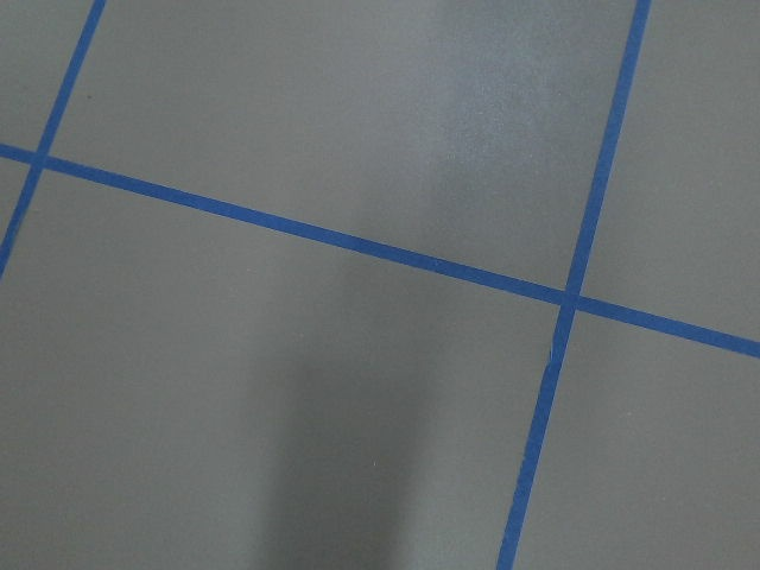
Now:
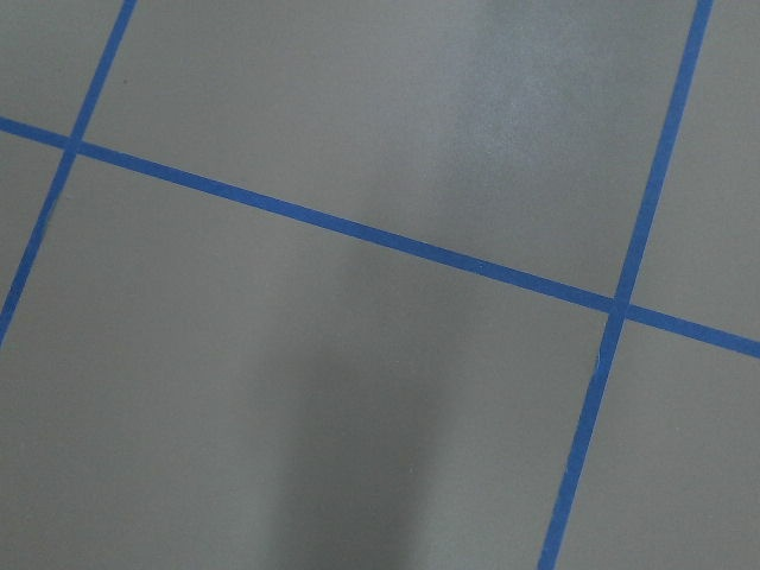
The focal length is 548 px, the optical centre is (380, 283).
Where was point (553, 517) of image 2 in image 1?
[513, 504]
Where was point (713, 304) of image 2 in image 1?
[659, 293]
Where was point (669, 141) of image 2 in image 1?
[612, 139]
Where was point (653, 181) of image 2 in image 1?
[599, 177]
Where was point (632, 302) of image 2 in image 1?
[582, 293]
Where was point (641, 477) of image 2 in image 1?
[596, 462]
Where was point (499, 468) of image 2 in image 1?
[459, 458]
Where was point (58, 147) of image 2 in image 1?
[24, 162]
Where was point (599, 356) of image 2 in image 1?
[552, 347]
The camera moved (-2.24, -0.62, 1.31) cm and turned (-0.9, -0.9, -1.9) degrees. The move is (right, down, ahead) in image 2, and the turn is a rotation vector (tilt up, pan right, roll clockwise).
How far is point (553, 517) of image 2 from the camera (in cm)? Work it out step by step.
In image 1: (513, 504)
Lens distortion: small
Without the rotation = (513, 504) rotated by (0.9, 0.9, 1.9) degrees = (514, 499)
Disparity in x = 514 - 553 = -39 px
Pixels from centre = 514 - 380 = 134 px
Depth = (focal length * move right - pixels from centre * move ahead) / disparity = (548 * (-2.24) - 134 * 1.31) / (-39) = (-1227.52 - 175.54) / (-39) = -1403.06 / (-39) = 36.0 cm
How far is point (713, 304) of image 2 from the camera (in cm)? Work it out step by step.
In image 1: (659, 293)
Lens distortion: small
Without the rotation = (659, 293) rotated by (0.9, 0.9, 1.9) degrees = (669, 294)
Disparity in x = 669 - 713 = -44 px
Pixels from centre = 669 - 380 = 289 px
Depth = (focal length * move right - pixels from centre * move ahead) / disparity = (548 * (-2.24) - 289 * 1.31) / (-44) = (-1227.52 - 378.59) / (-44) = -1606.11 / (-44) = 36.5 cm
